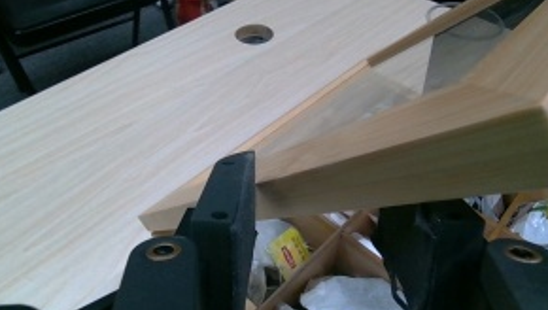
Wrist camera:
Which is nearer to the camera, would you say: the spot at pixel <67, 256> or the spot at pixel <193, 0>?
A) the spot at pixel <67, 256>
B) the spot at pixel <193, 0>
A
From the camera's point of view, which is nearer: the spot at pixel <182, 67> or the spot at pixel <471, 169>?
A) the spot at pixel <182, 67>
B) the spot at pixel <471, 169>
B
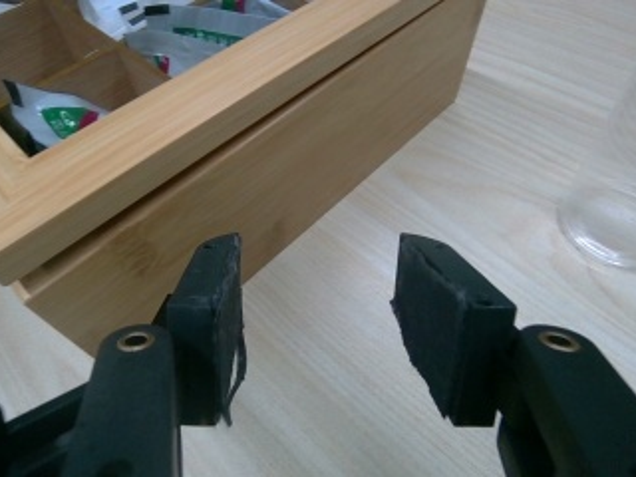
From the camera's point of view, which is nearer: the spot at pixel <26, 281> or the spot at pixel <307, 311>?
A) the spot at pixel <307, 311>
B) the spot at pixel <26, 281>
B
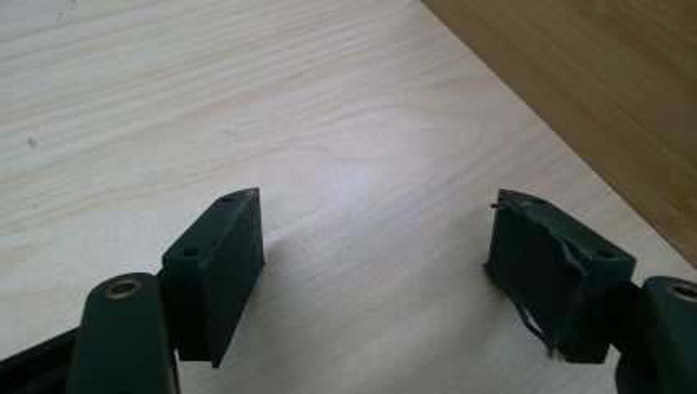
From the camera's point of view, which is nearer: the spot at pixel <132, 179> or the spot at pixel <505, 324>?
A) the spot at pixel <132, 179>
B) the spot at pixel <505, 324>
B
